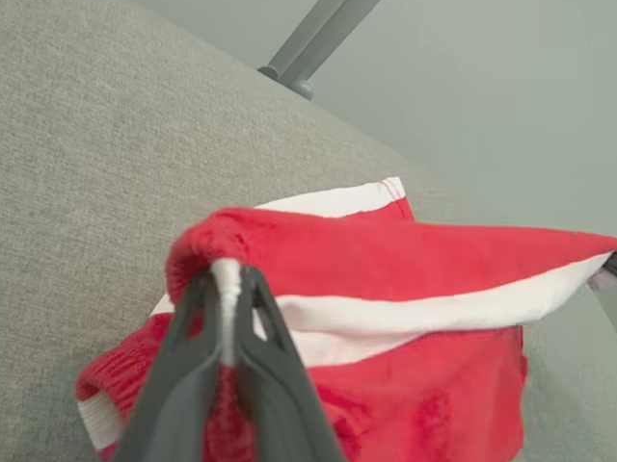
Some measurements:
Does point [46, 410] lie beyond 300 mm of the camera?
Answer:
Nope.
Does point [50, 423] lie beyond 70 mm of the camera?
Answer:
Yep.
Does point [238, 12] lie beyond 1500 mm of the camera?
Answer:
Nope.
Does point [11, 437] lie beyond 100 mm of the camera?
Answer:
Yep.
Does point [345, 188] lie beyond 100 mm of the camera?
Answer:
Yep.
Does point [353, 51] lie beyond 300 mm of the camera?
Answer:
Yep.
